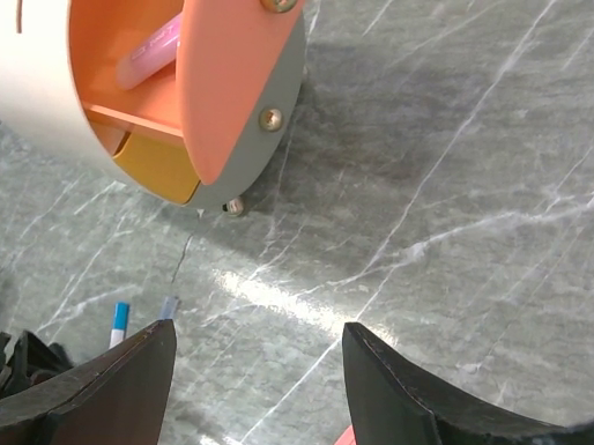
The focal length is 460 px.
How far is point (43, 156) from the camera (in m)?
0.647
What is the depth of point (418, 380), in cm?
9.3
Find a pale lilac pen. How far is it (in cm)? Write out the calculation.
Location: (154, 54)
Edges: (144, 42), (163, 67)
Size in the image = sqrt((163 - 144)**2 + (67 - 42)**2) = 31 px
Actual size ~ 2.0 cm
Depth = focal length * actual size / size in the image = 460 * 2.0 / 31 = 29.7 cm
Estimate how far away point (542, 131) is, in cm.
36.9
